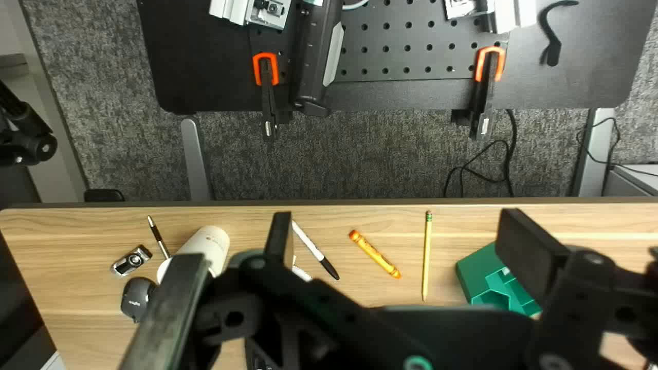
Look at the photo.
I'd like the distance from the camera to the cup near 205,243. About 57.3 centimeters.
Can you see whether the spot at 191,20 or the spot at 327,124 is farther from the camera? I'd go with the spot at 327,124.
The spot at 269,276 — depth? 11.0 centimeters, roughly.
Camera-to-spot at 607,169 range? Roughly 124.3 centimeters.
